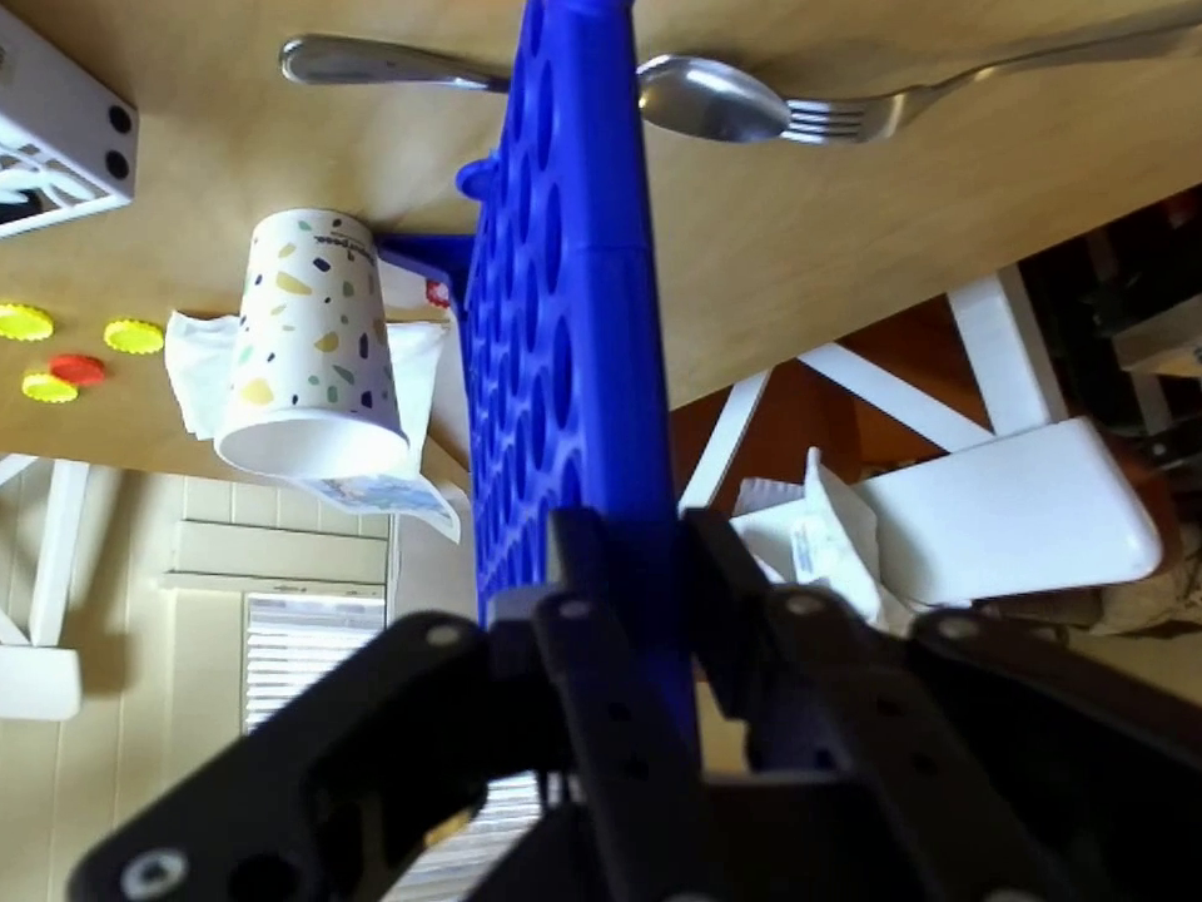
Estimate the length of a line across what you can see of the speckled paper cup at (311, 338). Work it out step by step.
True size ~ 13.0 cm
Edge pixels: (311, 209), (311, 477)
Apparent size = 477 - 209 = 268 px
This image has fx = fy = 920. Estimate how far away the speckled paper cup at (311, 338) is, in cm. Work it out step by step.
Depth = focal length * true size / apparent size = 920 * 13.0 / 268 = 44.6 cm
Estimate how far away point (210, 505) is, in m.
1.567
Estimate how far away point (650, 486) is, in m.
0.157
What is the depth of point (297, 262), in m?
0.422
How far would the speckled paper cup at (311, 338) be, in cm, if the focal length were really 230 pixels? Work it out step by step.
Depth = focal length * true size / apparent size = 230 * 13.0 / 268 = 11.2 cm
